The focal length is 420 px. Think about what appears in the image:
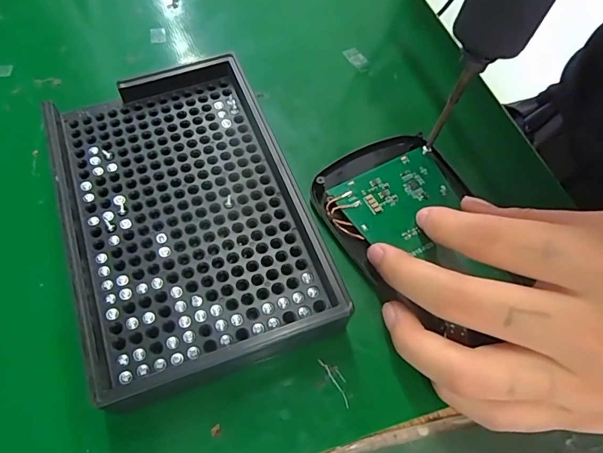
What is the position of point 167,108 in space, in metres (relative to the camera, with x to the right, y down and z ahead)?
(-0.063, -0.055, 0.198)

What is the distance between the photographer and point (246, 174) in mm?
181

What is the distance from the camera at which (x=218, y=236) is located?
0.167 metres

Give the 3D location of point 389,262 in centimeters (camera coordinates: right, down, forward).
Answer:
(3.2, 1.4, 15.9)

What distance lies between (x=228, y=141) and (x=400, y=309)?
0.337 ft

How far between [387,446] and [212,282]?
0.085 m

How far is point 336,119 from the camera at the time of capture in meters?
0.219

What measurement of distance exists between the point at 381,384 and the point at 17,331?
0.472 ft

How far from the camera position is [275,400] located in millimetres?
152

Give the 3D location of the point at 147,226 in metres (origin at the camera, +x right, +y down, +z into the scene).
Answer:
(-0.062, 0.000, 0.167)

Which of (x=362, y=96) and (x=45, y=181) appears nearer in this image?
(x=45, y=181)

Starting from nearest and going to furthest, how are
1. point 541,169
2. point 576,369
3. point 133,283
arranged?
1. point 576,369
2. point 133,283
3. point 541,169

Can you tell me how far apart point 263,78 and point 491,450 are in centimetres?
19.9

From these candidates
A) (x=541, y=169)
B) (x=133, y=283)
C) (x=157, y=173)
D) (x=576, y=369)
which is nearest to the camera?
(x=576, y=369)

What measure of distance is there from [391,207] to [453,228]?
0.117 ft

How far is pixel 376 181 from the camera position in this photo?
0.192 metres

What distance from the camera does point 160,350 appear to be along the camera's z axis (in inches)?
5.67

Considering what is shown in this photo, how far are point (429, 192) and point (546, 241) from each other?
0.212ft

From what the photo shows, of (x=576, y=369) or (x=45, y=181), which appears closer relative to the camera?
(x=576, y=369)

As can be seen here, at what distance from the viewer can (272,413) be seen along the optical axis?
0.493ft

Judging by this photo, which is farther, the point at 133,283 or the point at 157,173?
the point at 157,173

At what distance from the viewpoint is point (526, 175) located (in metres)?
0.215

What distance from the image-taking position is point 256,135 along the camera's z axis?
19.1 cm
